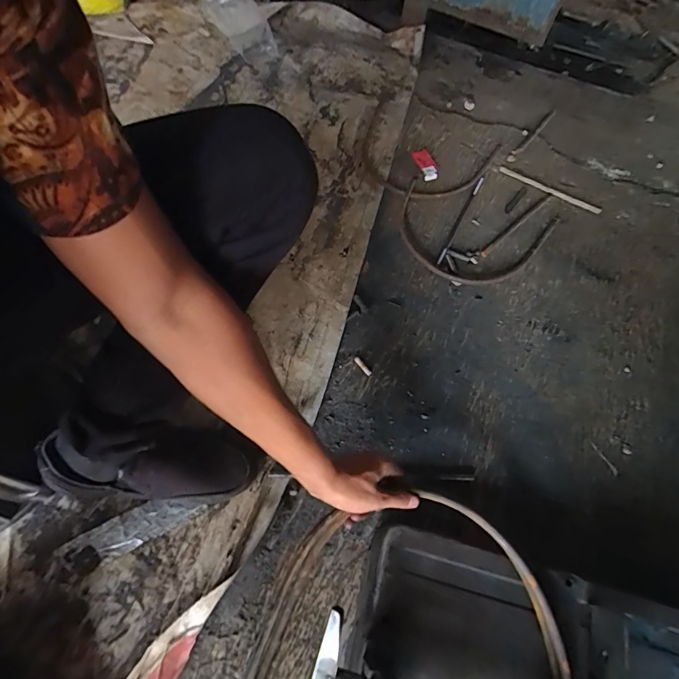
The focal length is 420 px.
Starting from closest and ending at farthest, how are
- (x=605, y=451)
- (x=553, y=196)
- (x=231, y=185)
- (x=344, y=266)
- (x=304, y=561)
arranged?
(x=231, y=185) < (x=304, y=561) < (x=605, y=451) < (x=344, y=266) < (x=553, y=196)

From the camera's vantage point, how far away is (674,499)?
61.6 centimetres

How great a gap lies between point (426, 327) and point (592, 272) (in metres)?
0.36

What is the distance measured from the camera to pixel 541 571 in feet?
1.67

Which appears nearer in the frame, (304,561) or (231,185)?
(231,185)

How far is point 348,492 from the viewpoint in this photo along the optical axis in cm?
44.7

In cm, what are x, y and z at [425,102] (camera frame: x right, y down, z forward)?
(21.6, -59.5, 104.7)

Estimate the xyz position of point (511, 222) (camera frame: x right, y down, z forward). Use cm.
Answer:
(34.8, -23.6, 84.6)

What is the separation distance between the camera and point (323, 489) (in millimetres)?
449

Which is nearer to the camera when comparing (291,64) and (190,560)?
(190,560)

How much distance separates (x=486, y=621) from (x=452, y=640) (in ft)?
0.15

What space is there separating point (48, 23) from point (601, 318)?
833 millimetres

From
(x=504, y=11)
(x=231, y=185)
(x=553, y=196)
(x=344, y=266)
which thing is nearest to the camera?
(x=231, y=185)

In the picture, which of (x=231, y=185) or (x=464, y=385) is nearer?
(x=231, y=185)

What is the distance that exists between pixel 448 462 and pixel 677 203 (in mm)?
802

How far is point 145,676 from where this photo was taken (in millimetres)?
468

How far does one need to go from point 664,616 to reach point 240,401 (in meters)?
0.55

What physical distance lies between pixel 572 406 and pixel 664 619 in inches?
11.49

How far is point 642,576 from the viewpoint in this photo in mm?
550

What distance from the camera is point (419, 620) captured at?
0.47 m

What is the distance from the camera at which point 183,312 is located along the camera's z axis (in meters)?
0.34

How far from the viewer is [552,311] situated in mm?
759

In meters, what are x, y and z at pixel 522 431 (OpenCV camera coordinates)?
(0.286, 0.144, 0.653)
